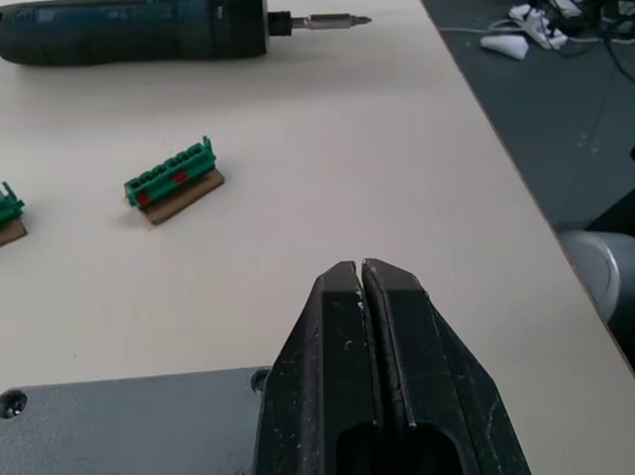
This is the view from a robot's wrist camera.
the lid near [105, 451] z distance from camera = 116 millimeters
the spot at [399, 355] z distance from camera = 65 millimeters
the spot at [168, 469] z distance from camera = 114 millimeters
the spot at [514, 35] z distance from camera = 1381 millimeters
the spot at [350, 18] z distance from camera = 324 millimeters
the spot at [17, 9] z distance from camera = 286 millimeters
